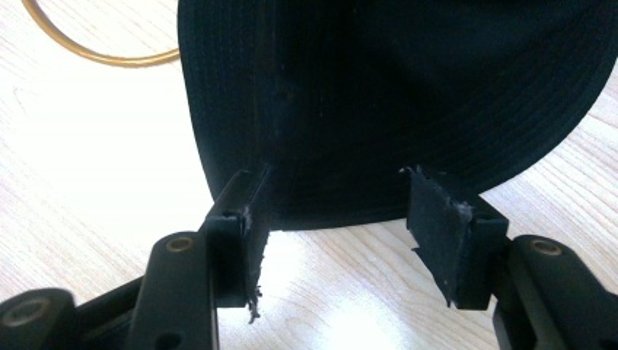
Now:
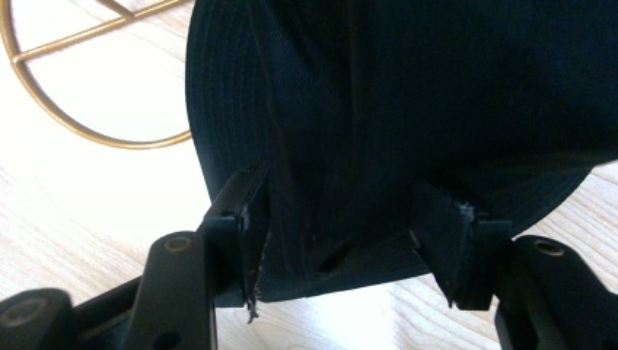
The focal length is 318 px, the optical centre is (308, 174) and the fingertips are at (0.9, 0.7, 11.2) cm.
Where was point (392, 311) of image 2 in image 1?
[380, 260]
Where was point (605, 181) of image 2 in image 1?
[606, 124]
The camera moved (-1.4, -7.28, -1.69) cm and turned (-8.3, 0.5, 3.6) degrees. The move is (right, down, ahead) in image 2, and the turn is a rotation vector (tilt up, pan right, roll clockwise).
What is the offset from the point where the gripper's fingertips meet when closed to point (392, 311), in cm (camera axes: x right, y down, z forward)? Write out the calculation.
Match in image 1: (380, 260)
Lens distortion: small
Without the rotation = (380, 260) rotated by (8.3, -0.5, -3.6) degrees = (379, 208)
Parallax in y = 208 − 311 = -103 px
Pixels from centre = 208 − 174 = 34 px
Depth = (focal length × move down − pixels from centre × move ahead) / parallax = (318 × (-7.28) − 34 × (-1.69)) / (-103) = (-2315.04 − (-57.46)) / (-103) = -2257.58 / (-103) = 21.9 cm
Right of the camera = (x − centre x) × depth / focal length = (392 − 308) × 21.9 / 318 = 5.8 cm
Down from the camera = (y − centre y) × depth / focal length = (311 − 174) × 21.9 / 318 = 9.4 cm
Offset = (right, down, depth) − fingertips = (5.8, 9.4, 21.9) − (0.9, 0.7, 11.2) = (4.9, 8.7, 10.7) cm
Between the fingers? no
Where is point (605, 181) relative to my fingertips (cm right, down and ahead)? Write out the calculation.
Match in image 1: (606, 124)
Lens distortion: small
Without the rotation = (606, 124) rotated by (8.3, -0.5, -3.6) degrees = (607, 57)
Parallax in y = 57 − 181 = -124 px
Pixels from centre = 57 − 174 = -117 px
Depth = (focal length × move down − pixels from centre × move ahead) / parallax = (318 × (-7.28) − (-117) × (-1.69)) / (-124) = (-2315.04 − 197.73) / (-124) = -2512.77 / (-124) = 20.3 cm
Right of the camera ≈ 19.2 cm
Down from the camera ≈ 0.5 cm
Offset = (right, down, depth) − fingertips = (19.2, 0.5, 20.3) − (0.9, 0.7, 11.2) = (18.3, -0.2, 9.1) cm
Between the fingers? no
